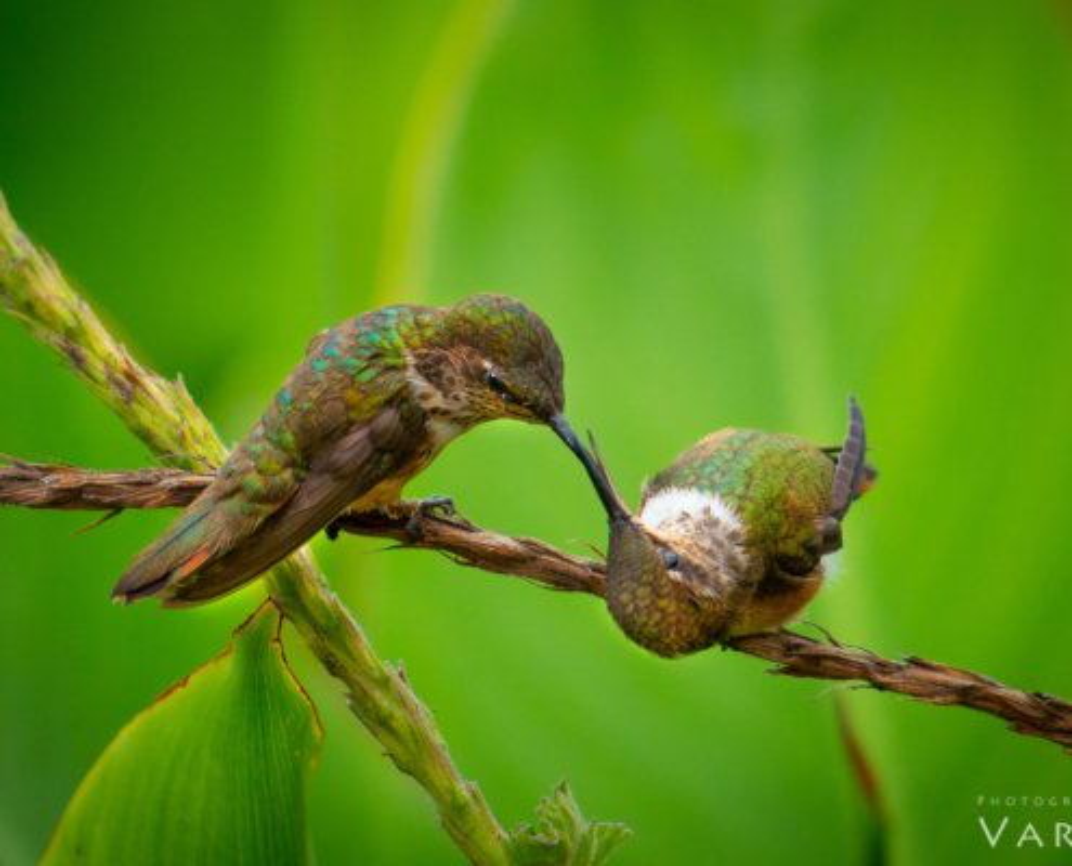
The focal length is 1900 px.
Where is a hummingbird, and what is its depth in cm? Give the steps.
Position in the image: (356, 434)
Edge pixels: (113, 594), (538, 317)
Apparent span = √((538 - 113)² + (594 - 317)²) = 507 px
Actual span ≈ 6.6 cm
Distance = focal length × actual span / apparent span = 1900 × 6.6 / 507 = 24.7 cm
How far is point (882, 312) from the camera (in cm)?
29.8
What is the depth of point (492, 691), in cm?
28.9
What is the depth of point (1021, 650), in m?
0.288
